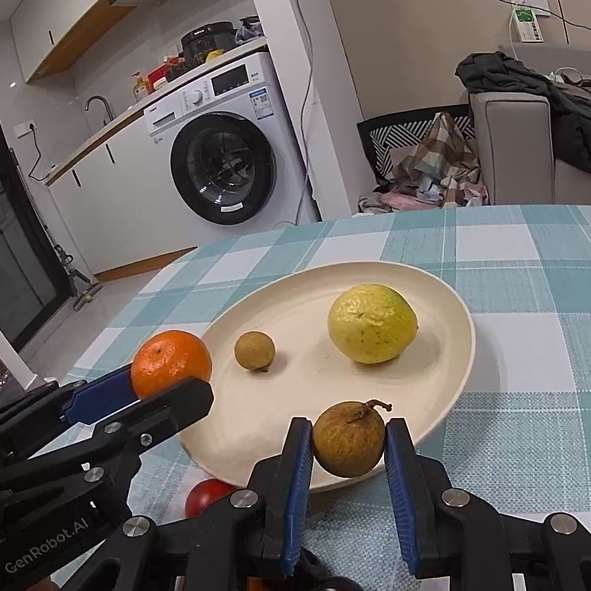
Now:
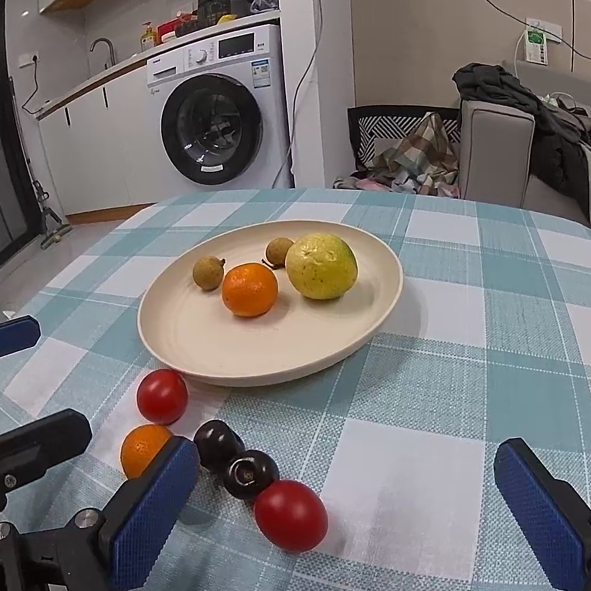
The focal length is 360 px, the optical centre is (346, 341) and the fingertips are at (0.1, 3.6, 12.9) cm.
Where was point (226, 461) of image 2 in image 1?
[303, 589]
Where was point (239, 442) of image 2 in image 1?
[314, 563]
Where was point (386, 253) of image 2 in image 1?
[443, 291]
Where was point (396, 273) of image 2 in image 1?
[462, 317]
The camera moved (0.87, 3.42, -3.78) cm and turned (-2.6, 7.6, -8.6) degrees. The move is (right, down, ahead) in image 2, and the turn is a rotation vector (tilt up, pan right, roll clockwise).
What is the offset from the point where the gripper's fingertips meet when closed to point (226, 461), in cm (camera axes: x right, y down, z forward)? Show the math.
Same point in image 1: (303, 589)
Lens distortion: too large to triangulate
Estimated depth ~ 15.9 cm
Right of the camera ~ -5.8 cm
Down from the camera ~ 5.8 cm
From the fingertips = (right, down, depth) - fingertips = (-5.8, 5.8, 15.9) - (0.1, 3.6, 12.9) = (-5.9, 2.2, 3.0) cm
Between the fingers? no
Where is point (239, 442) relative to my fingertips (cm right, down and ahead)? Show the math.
Same point in image 1: (314, 563)
Lens distortion: too large to triangulate
Estimated depth ~ 16.8 cm
Right of the camera ~ -5.3 cm
Down from the camera ~ 5.1 cm
From the fingertips = (right, down, depth) - fingertips = (-5.3, 5.1, 16.8) - (0.1, 3.6, 12.9) = (-5.4, 1.5, 3.9) cm
Between the fingers? no
